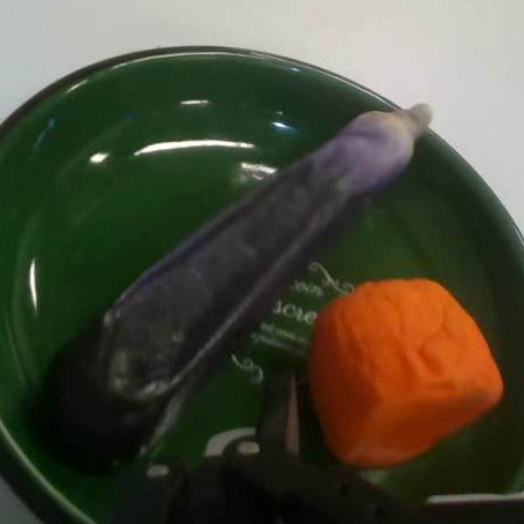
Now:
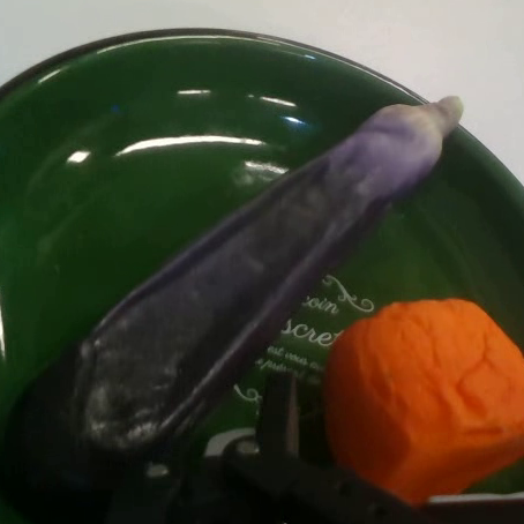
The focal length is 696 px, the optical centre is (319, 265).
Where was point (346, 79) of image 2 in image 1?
[329, 89]
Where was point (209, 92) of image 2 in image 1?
[208, 102]
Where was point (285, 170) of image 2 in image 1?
[274, 169]
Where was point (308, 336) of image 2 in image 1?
[296, 315]
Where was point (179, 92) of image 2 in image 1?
[182, 103]
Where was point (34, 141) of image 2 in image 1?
[58, 146]
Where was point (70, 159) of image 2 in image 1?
[92, 160]
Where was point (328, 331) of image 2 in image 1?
[313, 310]
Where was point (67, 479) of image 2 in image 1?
[95, 424]
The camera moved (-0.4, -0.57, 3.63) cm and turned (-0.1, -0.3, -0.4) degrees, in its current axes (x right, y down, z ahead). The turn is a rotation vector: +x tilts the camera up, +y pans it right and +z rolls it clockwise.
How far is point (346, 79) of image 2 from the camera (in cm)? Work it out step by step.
In image 1: (329, 89)
Lens distortion: small
Without the rotation = (329, 89) rotated by (0.1, 0.3, 0.4) degrees = (334, 88)
Shift in x = 334 − 346 = -12 px
Pixels from centre = 334 − 319 = 15 px
Depth = (focal length × move right − pixels from centre × move ahead) / shift = (696 × (-0.4) − 15 × 3.63) / (-12) = (-278.4 − 54.45) / (-12) = -332.85 / (-12) = 27.7 cm
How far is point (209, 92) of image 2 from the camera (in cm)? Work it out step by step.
In image 1: (208, 102)
Lens distortion: small
Without the rotation = (208, 102) rotated by (0.1, 0.3, 0.4) degrees = (213, 100)
Shift in y = 100 − 92 = 8 px, too small to triangulate
Depth ≈ 26.8 cm
